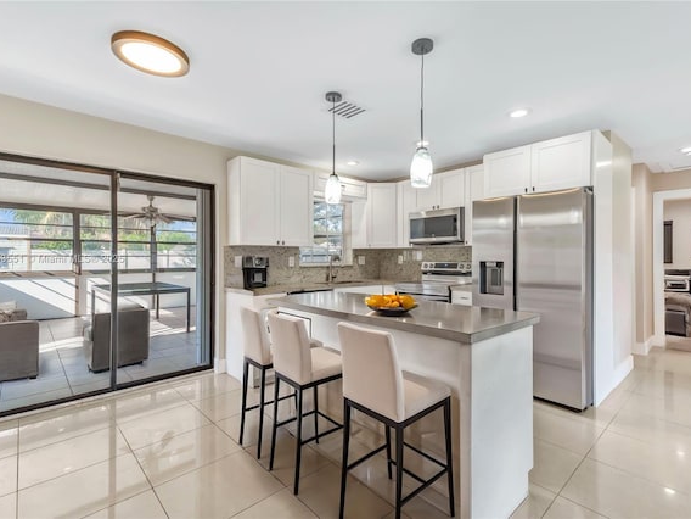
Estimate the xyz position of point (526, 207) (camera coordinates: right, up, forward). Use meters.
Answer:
(1.70, 0.49, 3.23)

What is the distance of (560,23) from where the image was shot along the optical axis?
6.09 ft

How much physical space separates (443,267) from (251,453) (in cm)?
330

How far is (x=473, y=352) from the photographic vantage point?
1641 millimetres

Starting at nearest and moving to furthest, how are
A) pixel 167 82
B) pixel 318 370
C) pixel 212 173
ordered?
pixel 318 370 → pixel 167 82 → pixel 212 173

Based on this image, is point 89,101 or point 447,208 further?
point 447,208

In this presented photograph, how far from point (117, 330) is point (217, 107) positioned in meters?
2.34

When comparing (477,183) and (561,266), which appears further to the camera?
(477,183)

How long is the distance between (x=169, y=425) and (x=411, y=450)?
1.96 m

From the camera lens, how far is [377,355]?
1.63 meters

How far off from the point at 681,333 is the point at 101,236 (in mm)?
7990

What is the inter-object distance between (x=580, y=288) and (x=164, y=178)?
4.10 metres

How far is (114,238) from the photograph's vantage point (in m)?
3.49

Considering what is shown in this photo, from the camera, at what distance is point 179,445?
2.54 m

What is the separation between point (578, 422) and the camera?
2.77 metres

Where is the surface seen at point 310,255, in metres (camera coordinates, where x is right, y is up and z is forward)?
(-0.49, 0.06, 5.03)

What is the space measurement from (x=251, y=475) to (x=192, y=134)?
315 cm

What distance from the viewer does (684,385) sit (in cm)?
341

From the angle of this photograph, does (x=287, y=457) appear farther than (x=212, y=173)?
No

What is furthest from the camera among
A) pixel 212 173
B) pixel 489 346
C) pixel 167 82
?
pixel 212 173

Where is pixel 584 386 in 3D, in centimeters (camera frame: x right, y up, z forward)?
(207, -110, 296)

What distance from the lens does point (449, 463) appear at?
5.72 feet

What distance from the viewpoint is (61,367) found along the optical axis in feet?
11.2
